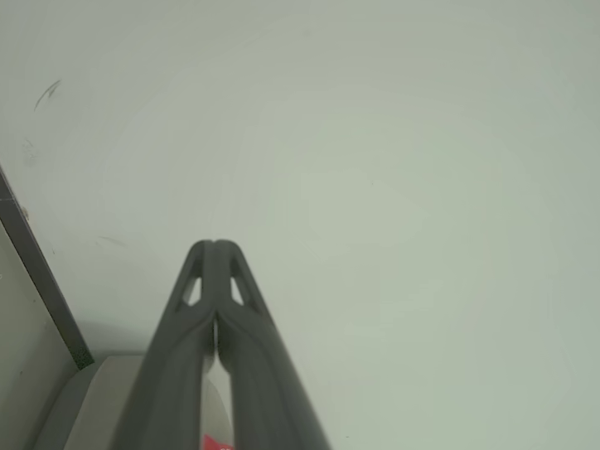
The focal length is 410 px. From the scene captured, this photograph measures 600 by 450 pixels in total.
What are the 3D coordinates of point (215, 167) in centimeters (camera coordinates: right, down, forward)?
(-12.3, -8.3, 58.2)

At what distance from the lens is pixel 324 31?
0.476 metres

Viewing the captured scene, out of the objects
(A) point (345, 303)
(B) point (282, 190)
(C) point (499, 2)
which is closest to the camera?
(C) point (499, 2)

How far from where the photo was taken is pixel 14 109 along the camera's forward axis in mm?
500

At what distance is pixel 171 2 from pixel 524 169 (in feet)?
1.683

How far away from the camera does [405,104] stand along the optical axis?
540 millimetres

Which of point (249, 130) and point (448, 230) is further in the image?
point (448, 230)

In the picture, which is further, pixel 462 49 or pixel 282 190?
pixel 282 190

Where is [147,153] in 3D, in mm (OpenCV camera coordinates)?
(-219, -103, 560)

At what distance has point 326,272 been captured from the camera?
71.9 cm

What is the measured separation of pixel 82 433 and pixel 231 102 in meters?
0.553

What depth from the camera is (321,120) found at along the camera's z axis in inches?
21.56

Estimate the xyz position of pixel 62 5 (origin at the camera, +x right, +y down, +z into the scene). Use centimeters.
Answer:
(-28.2, -26.6, 42.5)

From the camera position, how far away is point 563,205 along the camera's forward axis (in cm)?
64.6

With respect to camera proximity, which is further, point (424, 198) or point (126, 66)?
point (424, 198)

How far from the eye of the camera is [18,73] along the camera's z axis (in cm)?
46.9

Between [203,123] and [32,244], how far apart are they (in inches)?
15.70

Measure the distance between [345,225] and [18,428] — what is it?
0.655 meters

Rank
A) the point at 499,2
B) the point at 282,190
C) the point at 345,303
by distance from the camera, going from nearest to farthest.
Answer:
1. the point at 499,2
2. the point at 282,190
3. the point at 345,303

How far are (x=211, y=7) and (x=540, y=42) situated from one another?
0.381m

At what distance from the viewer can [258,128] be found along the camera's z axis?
54.8cm

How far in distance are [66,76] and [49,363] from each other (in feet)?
1.841

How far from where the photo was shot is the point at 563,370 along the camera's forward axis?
869 mm
